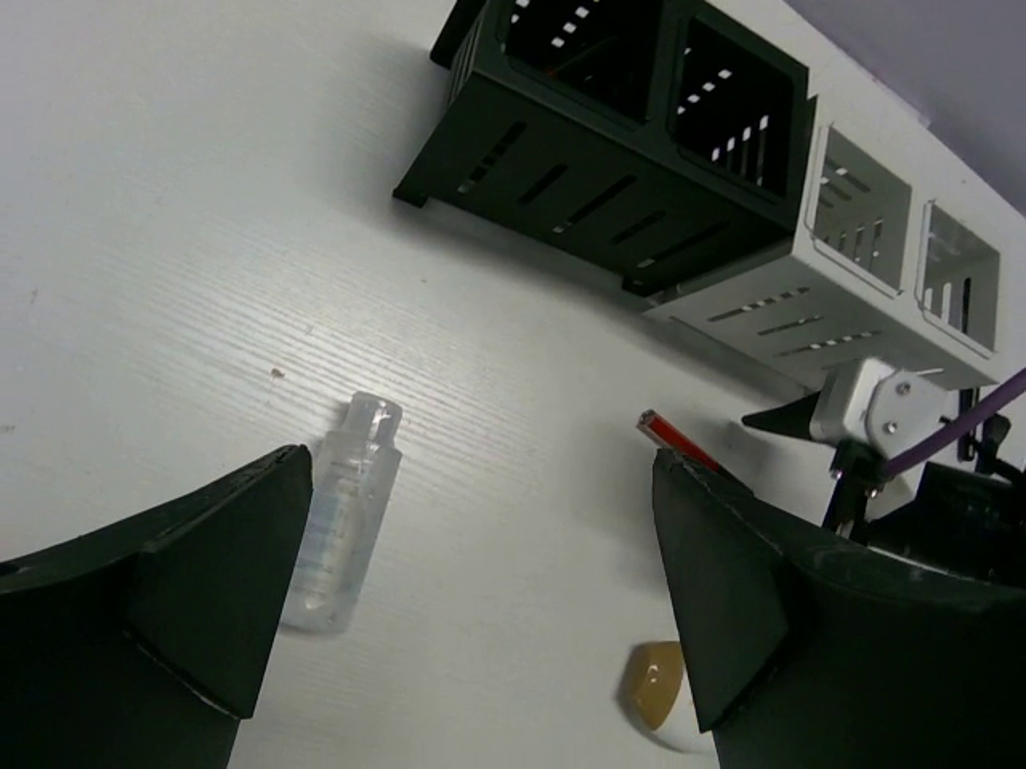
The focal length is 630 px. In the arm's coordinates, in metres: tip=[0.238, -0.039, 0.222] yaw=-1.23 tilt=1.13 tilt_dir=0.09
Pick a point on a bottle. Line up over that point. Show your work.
Bottle: pixel (358, 457)
Going straight down, the gripper lands at: (327, 484)
Error right in the picture ≈ 0.014 m
Error up in the picture ≈ 0.014 m
Picture right, in the arm's axes = (cos(yaw), sin(yaw)) = (cos(-1.23), sin(-1.23)) = (0.334, -0.942)
Picture up, in the arm's axes = (-sin(yaw), cos(yaw)) = (0.942, 0.334)
Move = error right × picture right + error up × picture up = 0.014 × (0.334, -0.942) + 0.014 × (0.942, 0.334) = (0.018, -0.009) m
New position = tip + move = (0.238, -0.039) + (0.018, -0.009) = (0.256, -0.048) m
Distance to move = √(0.018² + (-0.009)²) = 0.02012 m
Already lined up (within 0.02 m)? 0.02012 ≥ 0.02, so no
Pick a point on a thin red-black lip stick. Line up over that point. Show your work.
Thin red-black lip stick: pixel (653, 425)
Going straight down, the gripper lands at: (327, 484)
Error right in the picture ≈ 0.219 m
Error up in the picture ≈ 0.044 m
Picture right, in the arm's axes = (cos(yaw), sin(yaw)) = (cos(-1.23), sin(-1.23)) = (0.334, -0.942)
Picture up, in the arm's axes = (-sin(yaw), cos(yaw)) = (0.942, 0.334)
Move = error right × picture right + error up × picture up = 0.219 × (0.334, -0.942) + 0.044 × (0.942, 0.334) = (0.115, -0.192) m
New position = tip + move = (0.238, -0.039) + (0.115, -0.192) = (0.353, -0.231) m
Distance to move = √(0.115² + (-0.192)²) = 0.224 m
Already lined up (within 0.02 m)? 0.224 ≥ 0.02, so no
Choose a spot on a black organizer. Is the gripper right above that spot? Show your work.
Black organizer: pixel (632, 135)
Going straight down, the gripper lands at: (327, 484)
Error right in the picture ≈ 0.110 m
Error up in the picture ≈ 0.158 m
Picture right, in the arm's axes = (cos(yaw), sin(yaw)) = (cos(-1.23), sin(-1.23)) = (0.334, -0.942)
Picture up, in the arm's axes = (-sin(yaw), cos(yaw)) = (0.942, 0.334)
Move = error right × picture right + error up × picture up = 0.110 × (0.334, -0.942) + 0.158 × (0.942, 0.334) = (0.186, -0.051) m
New position = tip + move = (0.238, -0.039) + (0.186, -0.051) = (0.424, -0.090) m
Distance to move = √(0.186² + (-0.051)²) = 0.193 m
Lined up (within 0.02 m)? 0.193 ≥ 0.02, so no
